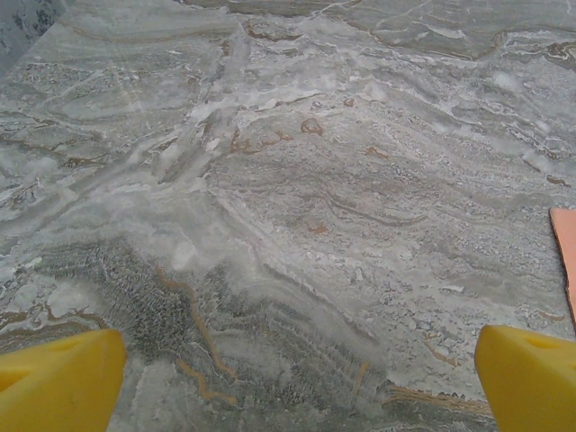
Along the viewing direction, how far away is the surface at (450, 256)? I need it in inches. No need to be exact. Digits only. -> 6
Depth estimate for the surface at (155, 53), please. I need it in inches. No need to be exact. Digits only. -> 11
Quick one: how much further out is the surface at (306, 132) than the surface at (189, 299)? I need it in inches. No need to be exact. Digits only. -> 2
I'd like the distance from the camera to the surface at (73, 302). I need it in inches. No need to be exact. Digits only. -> 6
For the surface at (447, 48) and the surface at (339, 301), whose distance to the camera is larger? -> surface at (447, 48)
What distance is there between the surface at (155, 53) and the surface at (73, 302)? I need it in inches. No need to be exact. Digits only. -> 8
